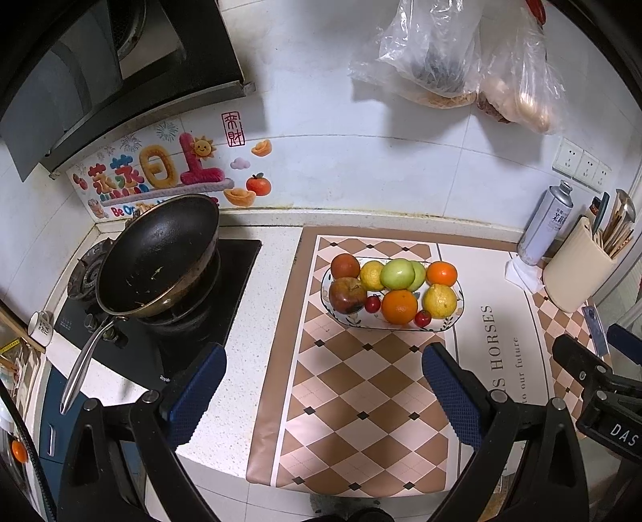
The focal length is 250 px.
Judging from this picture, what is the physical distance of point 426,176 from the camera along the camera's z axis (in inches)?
18.32

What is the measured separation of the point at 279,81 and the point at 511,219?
0.635 metres

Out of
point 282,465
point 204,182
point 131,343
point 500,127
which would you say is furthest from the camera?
point 204,182

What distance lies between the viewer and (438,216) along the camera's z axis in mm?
544

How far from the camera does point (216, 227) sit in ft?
1.285

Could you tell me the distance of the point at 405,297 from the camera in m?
0.394

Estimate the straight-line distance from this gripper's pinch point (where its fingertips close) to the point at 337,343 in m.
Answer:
0.297

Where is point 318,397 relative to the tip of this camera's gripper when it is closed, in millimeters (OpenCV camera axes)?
(-6, 163, 224)

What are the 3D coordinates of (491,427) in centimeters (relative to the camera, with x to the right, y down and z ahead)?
(5.1, 4.7, 5.0)

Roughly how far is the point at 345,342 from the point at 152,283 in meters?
0.419

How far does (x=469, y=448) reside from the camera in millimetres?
268

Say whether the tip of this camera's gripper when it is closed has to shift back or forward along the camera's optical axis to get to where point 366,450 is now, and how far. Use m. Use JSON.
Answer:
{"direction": "forward", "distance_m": 0.164}

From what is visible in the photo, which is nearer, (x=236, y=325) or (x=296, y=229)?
(x=236, y=325)

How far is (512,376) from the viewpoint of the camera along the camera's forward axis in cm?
33.0

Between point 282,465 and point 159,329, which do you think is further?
point 159,329

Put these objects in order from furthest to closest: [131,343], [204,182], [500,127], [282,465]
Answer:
[204,182] → [131,343] → [500,127] → [282,465]

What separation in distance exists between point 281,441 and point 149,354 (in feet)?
1.039

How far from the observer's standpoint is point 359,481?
0.861 ft

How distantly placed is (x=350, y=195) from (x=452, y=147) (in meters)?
0.254

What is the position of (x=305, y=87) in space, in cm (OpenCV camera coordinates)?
(-3.2, -33.1, 35.0)

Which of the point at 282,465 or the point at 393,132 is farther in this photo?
the point at 393,132

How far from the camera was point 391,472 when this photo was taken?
267mm

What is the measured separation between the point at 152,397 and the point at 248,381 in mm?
344

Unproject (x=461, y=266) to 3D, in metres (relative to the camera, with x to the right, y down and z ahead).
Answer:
(0.317, -0.013, 0.501)

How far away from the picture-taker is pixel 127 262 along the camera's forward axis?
43.6cm

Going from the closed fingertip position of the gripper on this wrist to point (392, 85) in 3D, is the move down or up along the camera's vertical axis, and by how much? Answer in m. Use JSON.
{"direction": "up", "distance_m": 0.332}

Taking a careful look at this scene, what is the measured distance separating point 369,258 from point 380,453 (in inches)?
14.79
